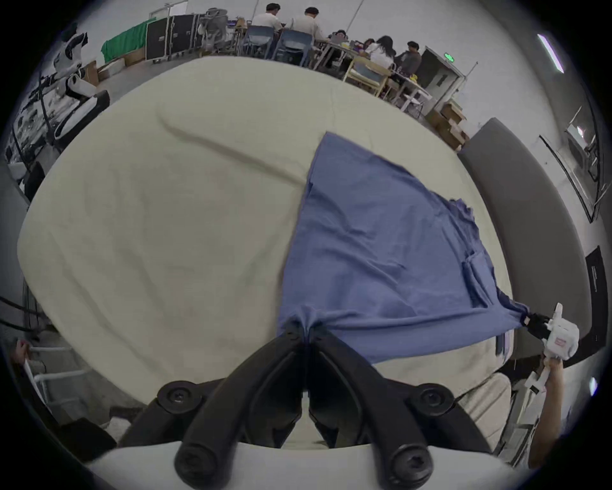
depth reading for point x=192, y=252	211 millimeters
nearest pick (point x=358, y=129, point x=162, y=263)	Point x=162, y=263
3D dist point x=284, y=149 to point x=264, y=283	273 millimeters
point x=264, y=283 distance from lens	226 millimeters
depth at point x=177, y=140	278 millimeters
